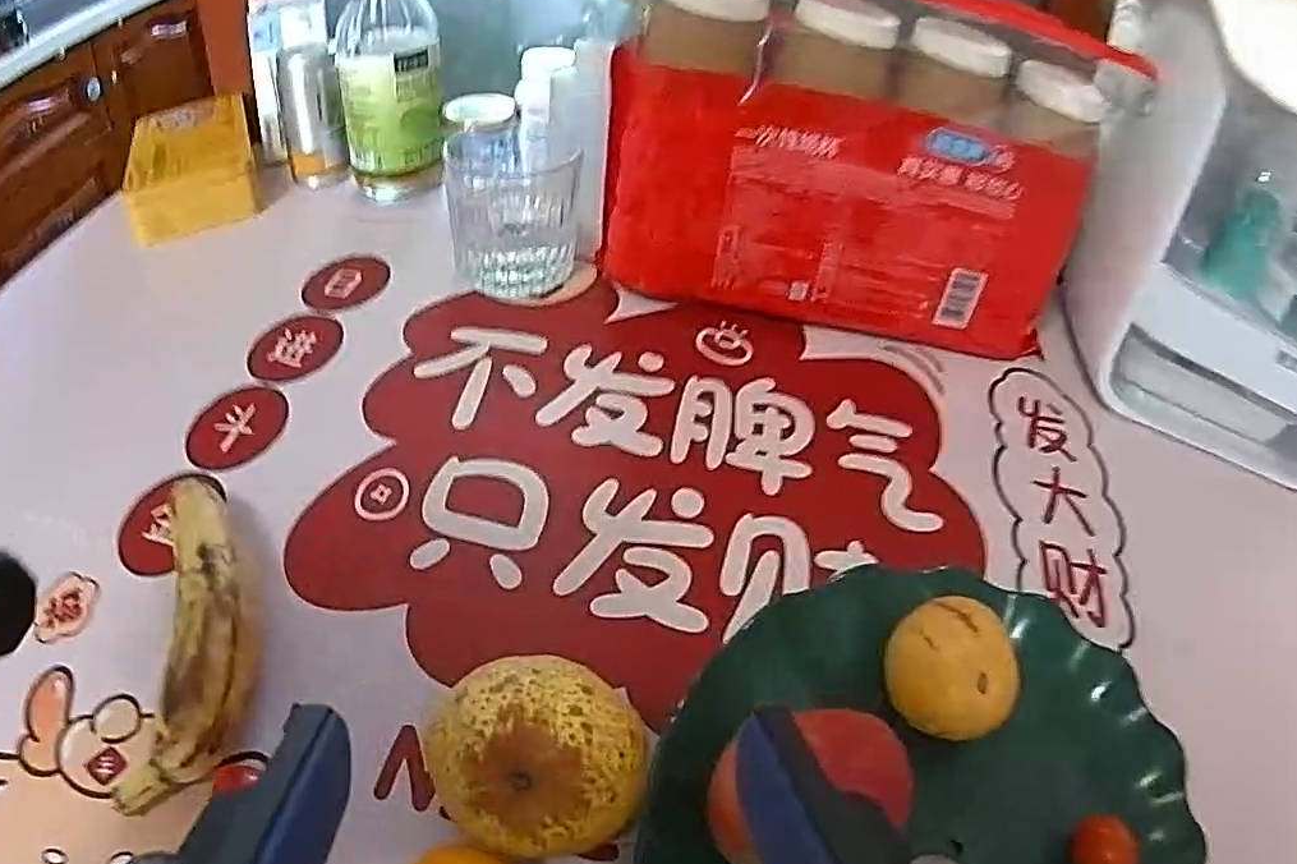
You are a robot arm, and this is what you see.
In pixel coordinates where y counts downward from the top row, which of the yellow fruit at column 952, row 666 or the small tomato at column 1103, row 849 has the larger y value?
1) the yellow fruit
2) the small tomato
2
Pulling the yellow box at column 192, row 169 to centre it in the picture: is the leading edge its left or right side?
1) left
2) right
2
If an object at the centre and the apple were listed from left to right, would the apple be listed before or after the centre object?
1) before
2) after
2
Suppose the image is rotated so its left edge becomes the top edge. Would the rough yellow melon be below or above the apple?
1) below
2) above
2
Which way would a fan aimed from the small tomato at column 1103, row 849 at the rough yellow melon push the air, left or right as seen by the camera?
1) right
2) left
2
